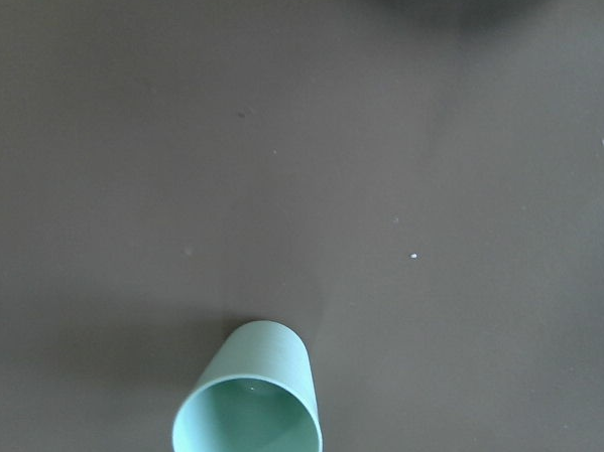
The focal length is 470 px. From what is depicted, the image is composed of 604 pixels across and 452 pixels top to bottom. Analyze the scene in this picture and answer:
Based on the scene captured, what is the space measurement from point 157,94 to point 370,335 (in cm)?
20.3

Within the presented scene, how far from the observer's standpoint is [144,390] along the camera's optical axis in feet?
1.077

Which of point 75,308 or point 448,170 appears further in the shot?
point 75,308

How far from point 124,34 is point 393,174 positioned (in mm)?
177

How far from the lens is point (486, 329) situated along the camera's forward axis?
0.304 meters

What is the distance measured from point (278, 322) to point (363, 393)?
0.077 m

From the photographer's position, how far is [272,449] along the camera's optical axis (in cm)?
27.1

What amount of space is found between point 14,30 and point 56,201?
103mm

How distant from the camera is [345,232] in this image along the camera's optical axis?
292 mm

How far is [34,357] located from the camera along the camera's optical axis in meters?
0.326

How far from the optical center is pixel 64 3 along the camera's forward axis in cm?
26.7

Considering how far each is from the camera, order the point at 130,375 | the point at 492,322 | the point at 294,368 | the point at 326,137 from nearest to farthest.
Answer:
1. the point at 294,368
2. the point at 326,137
3. the point at 492,322
4. the point at 130,375

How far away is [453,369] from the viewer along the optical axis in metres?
0.312

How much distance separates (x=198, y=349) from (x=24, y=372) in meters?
0.127

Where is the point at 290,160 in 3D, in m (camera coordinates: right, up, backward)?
(-0.007, 0.040, -0.283)

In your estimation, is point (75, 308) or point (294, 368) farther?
point (75, 308)

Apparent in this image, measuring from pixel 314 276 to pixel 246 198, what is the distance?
2.60 inches

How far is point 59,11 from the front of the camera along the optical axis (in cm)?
26.8

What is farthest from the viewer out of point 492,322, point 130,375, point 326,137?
point 130,375

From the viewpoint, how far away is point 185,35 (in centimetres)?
26.8

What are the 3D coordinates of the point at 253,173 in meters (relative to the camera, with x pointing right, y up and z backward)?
(-0.030, 0.032, -0.286)

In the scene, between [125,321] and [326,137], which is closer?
[326,137]

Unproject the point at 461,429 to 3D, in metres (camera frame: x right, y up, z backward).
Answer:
(0.111, -0.142, -0.324)
